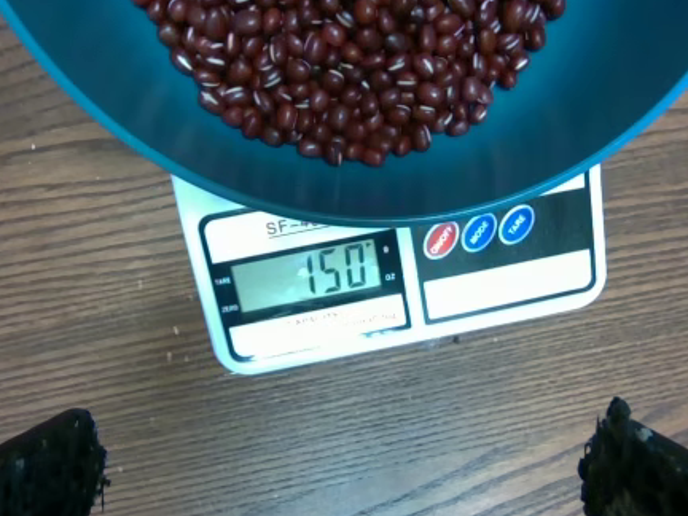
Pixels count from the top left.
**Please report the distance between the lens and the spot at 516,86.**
It's roughly 156 mm from the lens.

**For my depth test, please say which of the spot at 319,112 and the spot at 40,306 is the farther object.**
Looks like the spot at 40,306.

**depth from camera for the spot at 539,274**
Its depth is about 195 mm.

